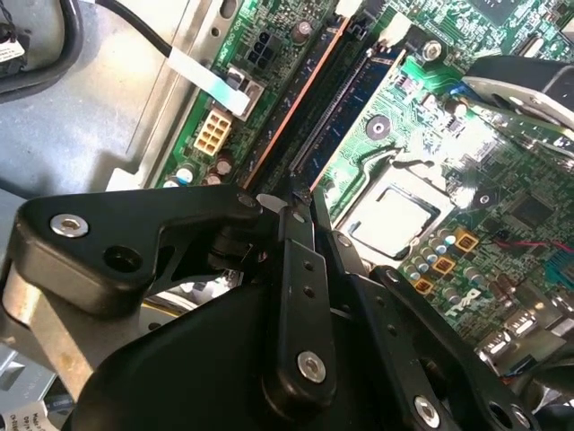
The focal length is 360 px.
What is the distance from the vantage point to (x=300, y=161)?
6.74 inches

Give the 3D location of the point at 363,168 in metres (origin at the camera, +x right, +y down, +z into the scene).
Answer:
(0.039, -0.023, 0.179)

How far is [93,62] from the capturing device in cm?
16.7

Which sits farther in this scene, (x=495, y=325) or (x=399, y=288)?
(x=495, y=325)

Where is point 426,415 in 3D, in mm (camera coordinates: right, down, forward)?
(25, 36, 63)

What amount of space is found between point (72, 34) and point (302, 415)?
0.176 m

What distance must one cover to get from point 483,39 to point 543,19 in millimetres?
25

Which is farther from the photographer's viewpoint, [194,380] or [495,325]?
[495,325]

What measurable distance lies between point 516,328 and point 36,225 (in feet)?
0.898

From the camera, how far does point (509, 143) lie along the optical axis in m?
0.178

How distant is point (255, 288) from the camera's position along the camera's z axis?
8.7 cm

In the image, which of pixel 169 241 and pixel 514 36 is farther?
pixel 514 36

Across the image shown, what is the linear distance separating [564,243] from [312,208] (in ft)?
0.559

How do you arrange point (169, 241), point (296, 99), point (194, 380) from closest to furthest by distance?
point (194, 380) < point (169, 241) < point (296, 99)

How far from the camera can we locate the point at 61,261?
63 millimetres

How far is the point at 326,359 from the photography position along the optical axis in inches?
2.63

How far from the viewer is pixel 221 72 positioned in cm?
15.5

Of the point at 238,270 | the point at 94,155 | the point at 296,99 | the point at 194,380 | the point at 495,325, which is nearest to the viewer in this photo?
the point at 194,380

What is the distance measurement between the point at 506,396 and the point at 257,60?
144 mm

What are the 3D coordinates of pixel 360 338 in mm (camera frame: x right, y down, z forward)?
(17, 29, 83)

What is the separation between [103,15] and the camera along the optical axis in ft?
0.520

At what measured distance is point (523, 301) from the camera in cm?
22.8

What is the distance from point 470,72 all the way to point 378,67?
0.035m
